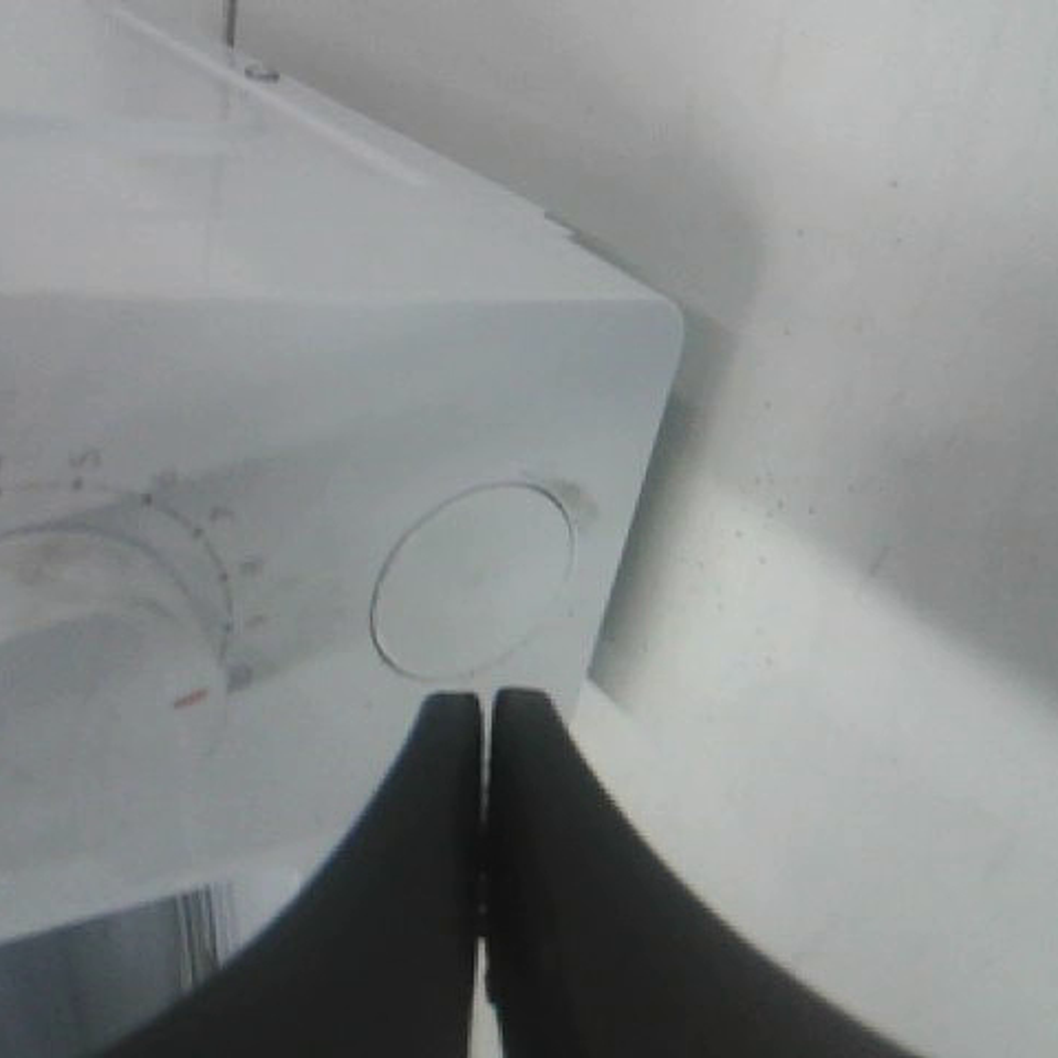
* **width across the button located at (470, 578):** 1.4 in
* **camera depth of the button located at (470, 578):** 6.4 in
